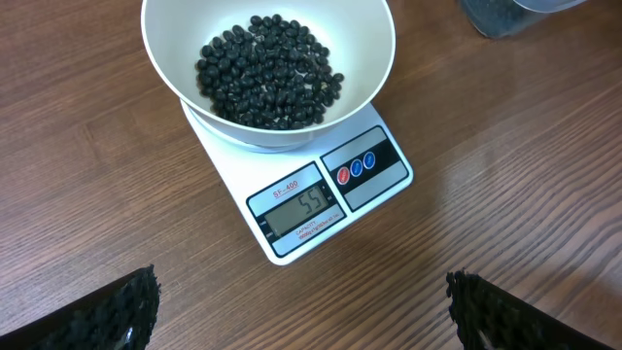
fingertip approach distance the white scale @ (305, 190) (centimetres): 16.2
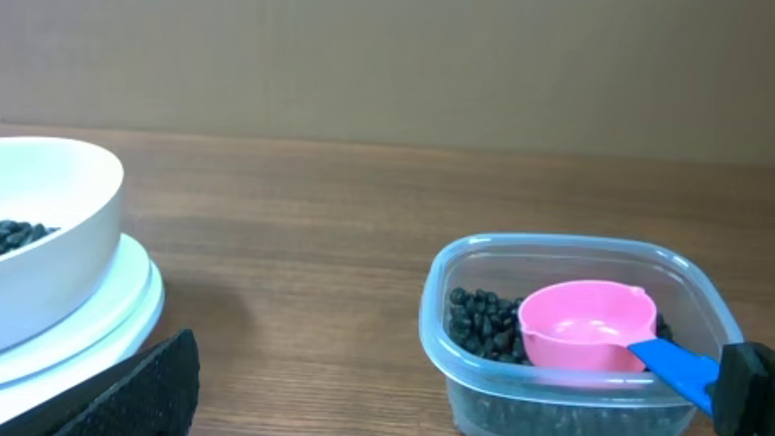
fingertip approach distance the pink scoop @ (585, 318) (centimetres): 18.5
